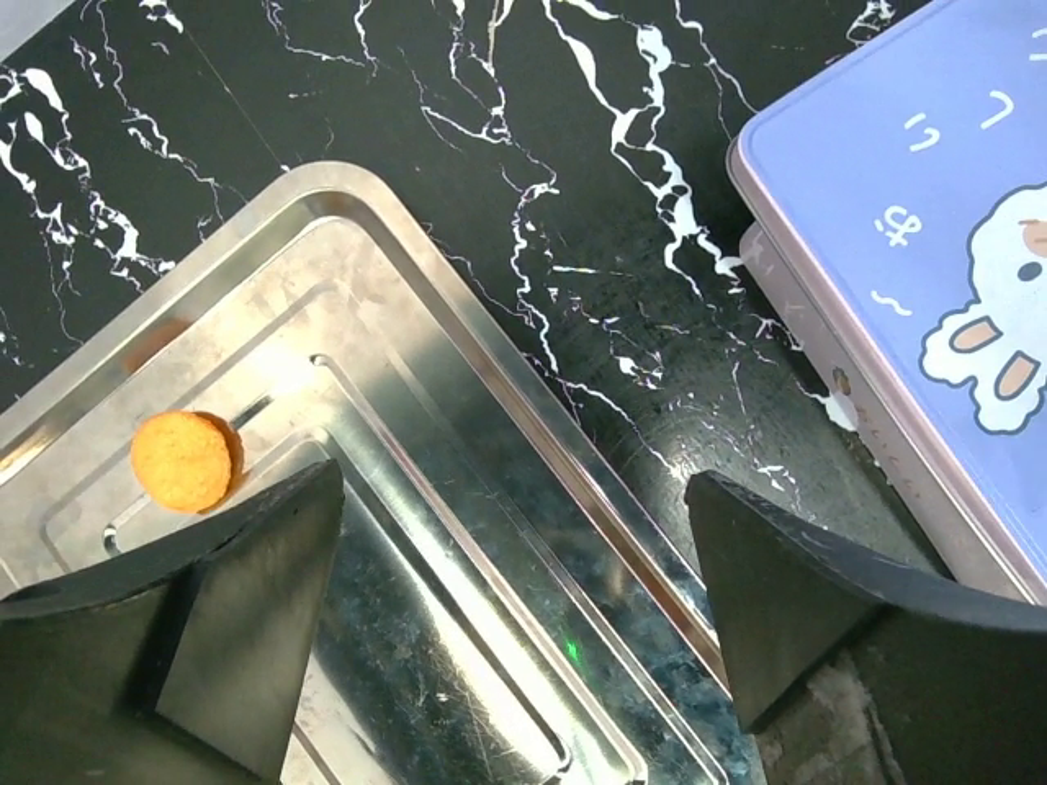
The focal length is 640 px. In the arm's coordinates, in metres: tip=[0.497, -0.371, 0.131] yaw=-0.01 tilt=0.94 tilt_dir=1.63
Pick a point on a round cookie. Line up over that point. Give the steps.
Round cookie: at (180, 450)
Going straight down, the gripper lands at: (543, 464)
Offset right in the image ≈ -0.151 m
Offset up in the image ≈ 0.003 m
Image right, in the arm's axes = (cos(yaw), sin(yaw)) = (cos(-0.01), sin(-0.01)) = (1.000, -0.010)
Image up, in the arm's axes = (-sin(yaw), cos(yaw)) = (0.010, 1.000)
Move = offset right × image right + offset up × image up = -0.151 × (1.000, -0.010) + 0.003 × (0.010, 1.000) = (-0.151, 0.005) m
New position = tip + move = (0.497, -0.371) + (-0.151, 0.005) = (0.346, -0.366) m
Distance to move = √((-0.151)² + 0.005²) = 0.151 m
Lined up to begin with (within 0.02 m)? 0.151 ≥ 0.02, so no
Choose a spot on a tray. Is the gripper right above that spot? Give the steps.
Tray: at (507, 609)
Going straight down, the gripper lands at: (543, 464)
Offset right in the image ≈ -0.013 m
Offset up in the image ≈ -0.059 m
Image right, in the arm's axes = (cos(yaw), sin(yaw)) = (cos(-0.01), sin(-0.01)) = (1.000, -0.010)
Image up, in the arm's axes = (-sin(yaw), cos(yaw)) = (0.010, 1.000)
Move = offset right × image right + offset up × image up = -0.013 × (1.000, -0.010) + (-0.059) × (0.010, 1.000) = (-0.014, -0.059) m
New position = tip + move = (0.497, -0.371) + (-0.014, -0.059) = (0.483, -0.430) m
Distance to move = √((-0.014)² + (-0.059)²) = 0.061 m
Lined up (within 0.02 m)? 0.061 ≥ 0.02, so no
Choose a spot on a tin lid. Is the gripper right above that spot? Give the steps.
Tin lid: at (900, 164)
Going straight down, the gripper lands at: (543, 464)
Offset right in the image ≈ 0.115 m
Offset up in the image ≈ 0.098 m
Image right, in the arm's axes = (cos(yaw), sin(yaw)) = (cos(-0.01), sin(-0.01)) = (1.000, -0.010)
Image up, in the arm's axes = (-sin(yaw), cos(yaw)) = (0.010, 1.000)
Move = offset right × image right + offset up × image up = 0.115 × (1.000, -0.010) + 0.098 × (0.010, 1.000) = (0.116, 0.097) m
New position = tip + move = (0.497, -0.371) + (0.116, 0.097) = (0.613, -0.274) m
Distance to move = √(0.116² + 0.097²) = 0.151 m
Lined up (within 0.02 m)? 0.151 ≥ 0.02, so no
